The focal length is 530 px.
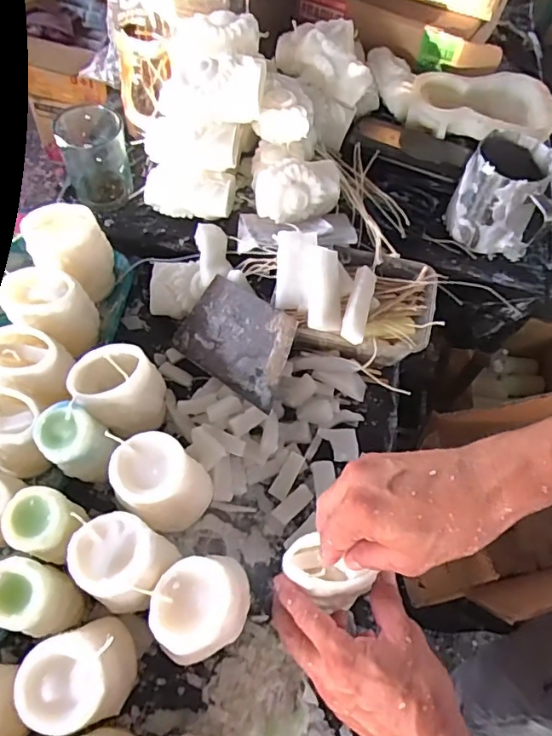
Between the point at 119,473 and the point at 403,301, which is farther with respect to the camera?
the point at 403,301

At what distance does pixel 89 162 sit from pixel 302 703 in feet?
1.882

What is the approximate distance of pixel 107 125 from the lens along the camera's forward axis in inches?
23.81

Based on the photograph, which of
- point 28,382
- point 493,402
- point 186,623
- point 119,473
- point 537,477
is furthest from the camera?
point 493,402

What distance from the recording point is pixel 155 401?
1.717ft

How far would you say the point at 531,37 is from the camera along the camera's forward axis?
2.701 feet

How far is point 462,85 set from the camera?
27.61 inches

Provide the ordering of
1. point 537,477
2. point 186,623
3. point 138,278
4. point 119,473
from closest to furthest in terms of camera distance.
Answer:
point 537,477 → point 186,623 → point 119,473 → point 138,278

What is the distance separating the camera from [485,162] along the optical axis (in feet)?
1.796

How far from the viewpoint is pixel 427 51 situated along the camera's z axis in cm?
71.4

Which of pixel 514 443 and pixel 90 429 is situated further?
pixel 90 429

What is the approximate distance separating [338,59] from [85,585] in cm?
61.3

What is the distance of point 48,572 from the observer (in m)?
0.416

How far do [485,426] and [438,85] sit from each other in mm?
448

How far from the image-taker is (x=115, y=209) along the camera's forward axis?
62.8 centimetres

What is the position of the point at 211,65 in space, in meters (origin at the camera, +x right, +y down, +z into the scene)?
(-0.067, -0.315, 0.554)

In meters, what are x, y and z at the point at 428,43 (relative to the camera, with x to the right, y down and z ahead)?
(0.203, -0.431, 0.705)

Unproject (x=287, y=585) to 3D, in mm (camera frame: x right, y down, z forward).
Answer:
(9, 175, 428)

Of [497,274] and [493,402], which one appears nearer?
[497,274]

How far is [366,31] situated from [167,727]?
841 millimetres

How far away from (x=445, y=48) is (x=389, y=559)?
671 millimetres

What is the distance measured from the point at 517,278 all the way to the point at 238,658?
49.6 centimetres

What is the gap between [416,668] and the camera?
36.6cm
